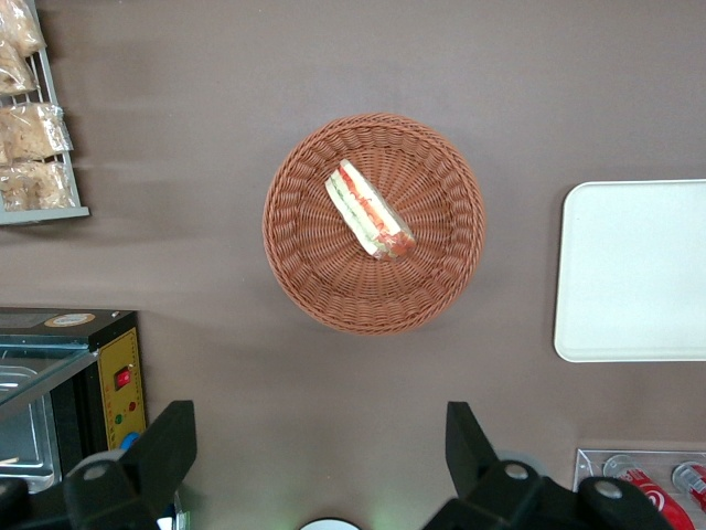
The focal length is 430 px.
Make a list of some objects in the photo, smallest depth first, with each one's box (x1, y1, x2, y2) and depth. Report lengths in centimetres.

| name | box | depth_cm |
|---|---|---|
| wrapped sandwich | [325, 159, 416, 261] | 50.0 |
| black toaster oven | [0, 308, 147, 492] | 53.4 |
| bagged bread | [0, 103, 72, 161] | 56.6 |
| bagged bread | [0, 161, 76, 211] | 57.6 |
| gray wire rack | [0, 0, 89, 225] | 58.5 |
| white rectangular tray | [555, 180, 706, 362] | 61.7 |
| brown wicker basket | [264, 114, 485, 335] | 62.4 |
| red soda can | [603, 455, 695, 530] | 67.3 |

